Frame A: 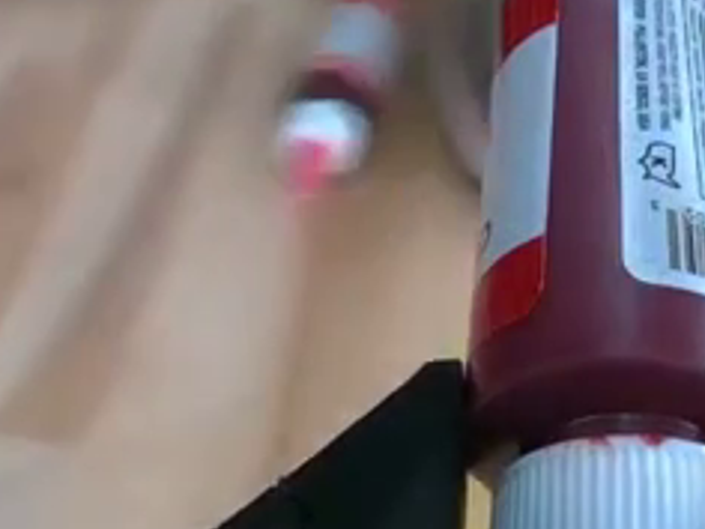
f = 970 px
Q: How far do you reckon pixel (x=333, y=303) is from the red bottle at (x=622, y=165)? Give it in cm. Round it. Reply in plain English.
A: Roughly 26 cm.
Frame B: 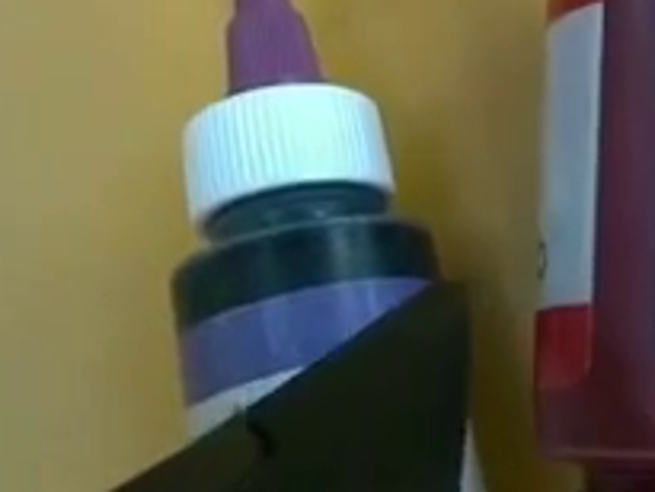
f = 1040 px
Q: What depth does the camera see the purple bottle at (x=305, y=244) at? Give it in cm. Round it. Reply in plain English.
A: Roughly 14 cm.
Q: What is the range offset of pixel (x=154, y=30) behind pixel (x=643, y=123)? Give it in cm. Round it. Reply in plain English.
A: It's 7 cm farther away.
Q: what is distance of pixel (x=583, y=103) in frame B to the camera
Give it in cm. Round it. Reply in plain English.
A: About 12 cm from the camera.
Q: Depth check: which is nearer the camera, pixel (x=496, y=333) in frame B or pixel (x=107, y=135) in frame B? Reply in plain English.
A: pixel (x=496, y=333) in frame B
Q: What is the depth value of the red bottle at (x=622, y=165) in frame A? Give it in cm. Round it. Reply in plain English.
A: 10 cm.
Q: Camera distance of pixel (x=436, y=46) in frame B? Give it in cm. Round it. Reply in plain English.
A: 17 cm from the camera.
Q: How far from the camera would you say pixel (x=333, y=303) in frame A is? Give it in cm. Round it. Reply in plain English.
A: Close to 36 cm.
